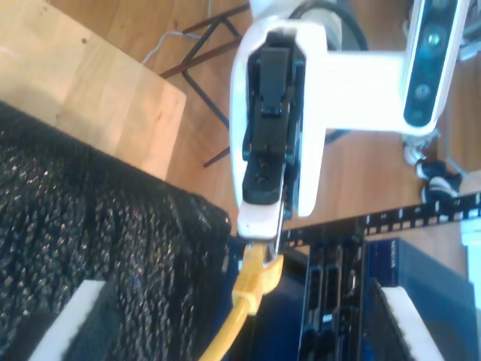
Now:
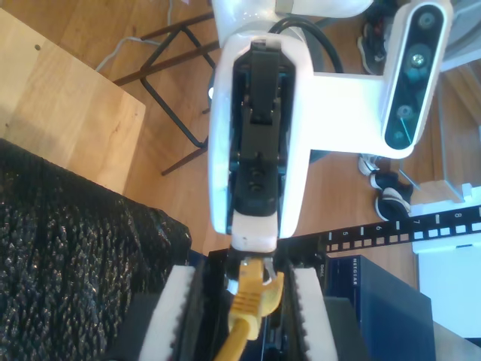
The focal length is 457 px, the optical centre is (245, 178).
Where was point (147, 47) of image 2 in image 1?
[188, 40]
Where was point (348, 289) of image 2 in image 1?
[386, 271]
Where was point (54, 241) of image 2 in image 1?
[102, 223]
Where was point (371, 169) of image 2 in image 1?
[417, 158]
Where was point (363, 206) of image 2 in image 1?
[409, 197]
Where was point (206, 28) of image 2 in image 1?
[245, 18]
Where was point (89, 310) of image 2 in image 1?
[135, 289]
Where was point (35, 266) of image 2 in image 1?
[85, 246]
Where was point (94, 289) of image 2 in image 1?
[139, 269]
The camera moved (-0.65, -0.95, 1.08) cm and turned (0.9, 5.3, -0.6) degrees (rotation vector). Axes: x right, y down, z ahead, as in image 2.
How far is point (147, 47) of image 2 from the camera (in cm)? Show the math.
Match in image 1: (188, 40)
Lens distortion: small
Corrected for the turn = (188, 40) rotated by (-0.9, -5.3, 0.6) degrees = (146, 45)
Shift in y = 45 − 47 = -2 px, too small to triangulate
Estimated depth ≈ 195.1 cm
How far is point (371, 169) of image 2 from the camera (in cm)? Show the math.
Match in image 1: (417, 158)
Lens distortion: small
Corrected for the turn = (417, 158) rotated by (-0.9, -5.3, 0.6) degrees = (370, 167)
Shift in y = 167 − 169 = -2 px, too small to triangulate
Estimated depth ≈ 297.0 cm
